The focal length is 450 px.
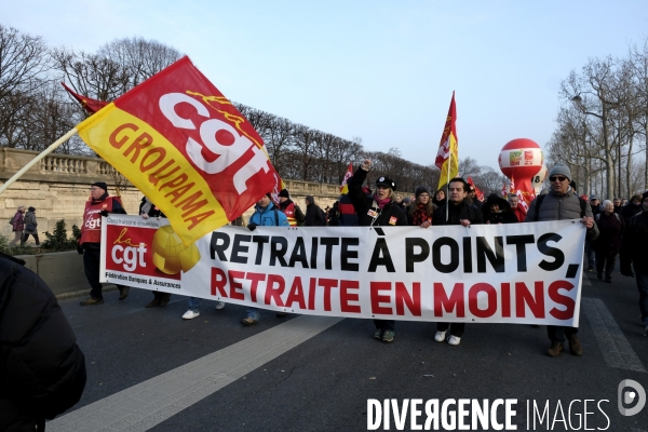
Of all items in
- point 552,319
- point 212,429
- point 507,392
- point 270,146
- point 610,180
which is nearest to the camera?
point 212,429

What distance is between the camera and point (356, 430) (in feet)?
10.3

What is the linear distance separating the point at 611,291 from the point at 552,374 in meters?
5.52

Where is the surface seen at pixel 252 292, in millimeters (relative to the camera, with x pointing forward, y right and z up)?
(5695, -908, -962)

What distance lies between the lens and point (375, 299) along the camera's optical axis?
5.14 metres

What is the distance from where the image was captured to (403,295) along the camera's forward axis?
5066 millimetres

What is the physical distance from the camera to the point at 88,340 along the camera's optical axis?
17.1 ft

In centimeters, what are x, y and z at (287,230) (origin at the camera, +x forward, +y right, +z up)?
(568, -46, -18)

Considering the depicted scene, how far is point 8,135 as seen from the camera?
2884 centimetres

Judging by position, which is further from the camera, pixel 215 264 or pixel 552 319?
pixel 215 264

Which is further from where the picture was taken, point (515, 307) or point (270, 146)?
point (270, 146)

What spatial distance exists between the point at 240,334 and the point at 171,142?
2708 mm

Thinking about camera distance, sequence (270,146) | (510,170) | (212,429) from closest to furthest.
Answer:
(212,429)
(510,170)
(270,146)

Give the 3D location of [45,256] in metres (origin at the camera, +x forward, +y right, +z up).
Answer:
(7.56, -4.67, -0.68)

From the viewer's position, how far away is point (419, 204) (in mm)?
6777

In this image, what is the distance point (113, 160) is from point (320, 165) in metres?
48.9

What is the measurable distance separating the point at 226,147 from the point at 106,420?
2270 millimetres

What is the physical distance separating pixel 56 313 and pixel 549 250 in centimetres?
457

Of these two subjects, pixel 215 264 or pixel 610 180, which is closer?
pixel 215 264

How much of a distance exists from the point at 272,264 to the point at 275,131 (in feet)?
136

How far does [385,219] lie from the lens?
17.5ft

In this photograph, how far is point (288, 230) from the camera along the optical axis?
5.67 metres

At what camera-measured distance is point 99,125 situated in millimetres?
3355
